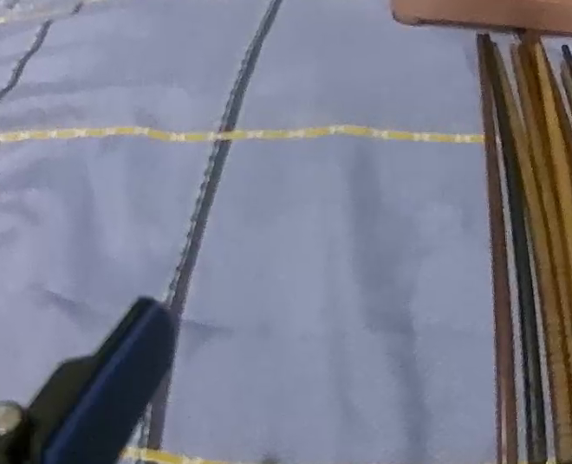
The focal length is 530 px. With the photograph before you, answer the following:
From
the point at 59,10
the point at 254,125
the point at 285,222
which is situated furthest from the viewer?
the point at 59,10

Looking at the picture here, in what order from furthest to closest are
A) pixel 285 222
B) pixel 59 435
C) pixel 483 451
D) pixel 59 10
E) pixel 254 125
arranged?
pixel 59 10 > pixel 254 125 > pixel 285 222 > pixel 483 451 > pixel 59 435

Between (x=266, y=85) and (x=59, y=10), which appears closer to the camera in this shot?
(x=266, y=85)

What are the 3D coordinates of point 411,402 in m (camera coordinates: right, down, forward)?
(0.041, 0.060, 0.176)

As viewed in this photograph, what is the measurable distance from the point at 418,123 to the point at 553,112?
0.231 feet

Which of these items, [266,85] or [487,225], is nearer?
[487,225]

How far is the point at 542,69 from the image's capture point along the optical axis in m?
0.259

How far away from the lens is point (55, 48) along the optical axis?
32.9cm

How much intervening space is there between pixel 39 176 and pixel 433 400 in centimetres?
21.9

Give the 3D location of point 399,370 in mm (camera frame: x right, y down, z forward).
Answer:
(39, 50, 184)

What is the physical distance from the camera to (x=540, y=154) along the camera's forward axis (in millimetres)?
231

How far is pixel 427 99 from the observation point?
26.8 centimetres

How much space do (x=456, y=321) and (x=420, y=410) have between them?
3.8 cm

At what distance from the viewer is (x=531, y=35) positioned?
0.957 ft

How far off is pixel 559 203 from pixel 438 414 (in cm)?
10.7

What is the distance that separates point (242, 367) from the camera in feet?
0.627

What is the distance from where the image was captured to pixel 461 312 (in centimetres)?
19.4

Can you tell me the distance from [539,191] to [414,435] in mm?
122

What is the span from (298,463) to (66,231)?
0.147 m

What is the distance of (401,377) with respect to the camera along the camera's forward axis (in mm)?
182

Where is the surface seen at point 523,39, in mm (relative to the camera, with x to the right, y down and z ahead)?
(145, -118, 291)

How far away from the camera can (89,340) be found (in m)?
0.202

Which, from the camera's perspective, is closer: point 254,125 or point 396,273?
point 396,273
